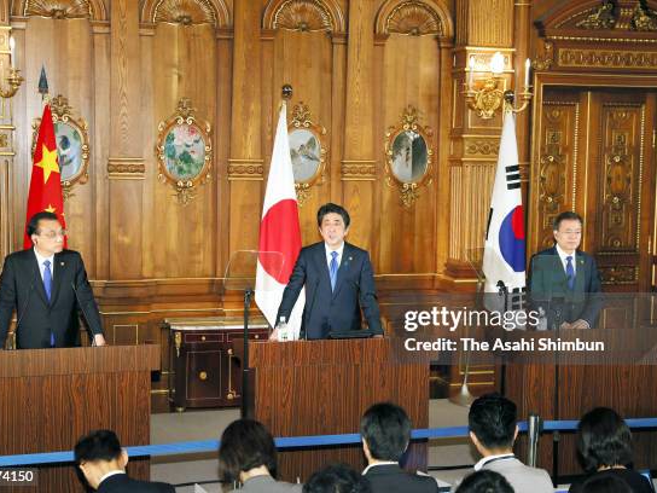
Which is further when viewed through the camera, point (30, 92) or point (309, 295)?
point (30, 92)

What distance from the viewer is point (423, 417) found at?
491 inches

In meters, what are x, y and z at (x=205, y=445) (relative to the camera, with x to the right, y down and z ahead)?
(-0.62, 1.01, 10.81)

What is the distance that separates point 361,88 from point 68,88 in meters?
2.70

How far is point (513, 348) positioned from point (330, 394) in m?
1.75

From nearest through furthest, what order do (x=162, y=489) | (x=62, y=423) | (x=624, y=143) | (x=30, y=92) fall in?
(x=162, y=489), (x=62, y=423), (x=30, y=92), (x=624, y=143)

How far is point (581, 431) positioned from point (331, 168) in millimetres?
10042

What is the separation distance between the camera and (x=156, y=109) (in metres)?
17.3

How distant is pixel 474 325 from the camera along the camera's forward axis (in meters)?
18.6

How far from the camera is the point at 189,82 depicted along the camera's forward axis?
17.5 meters

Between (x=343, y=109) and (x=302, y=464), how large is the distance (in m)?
6.65

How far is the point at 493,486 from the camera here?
6.20m

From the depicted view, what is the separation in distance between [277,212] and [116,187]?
5.39 ft

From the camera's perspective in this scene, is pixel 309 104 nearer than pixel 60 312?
No

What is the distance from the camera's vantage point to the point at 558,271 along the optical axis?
13.8 meters

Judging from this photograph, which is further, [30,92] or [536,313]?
[30,92]

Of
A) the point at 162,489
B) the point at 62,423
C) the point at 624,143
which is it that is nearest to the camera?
the point at 162,489

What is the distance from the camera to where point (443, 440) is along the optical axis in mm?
15729

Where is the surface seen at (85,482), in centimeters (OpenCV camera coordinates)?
(-122, 118, 1061)

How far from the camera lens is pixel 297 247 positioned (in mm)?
15953

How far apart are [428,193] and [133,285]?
10.1 feet

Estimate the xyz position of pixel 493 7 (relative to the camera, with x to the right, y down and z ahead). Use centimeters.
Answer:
(144, -208, 1847)

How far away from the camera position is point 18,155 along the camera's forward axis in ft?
54.3
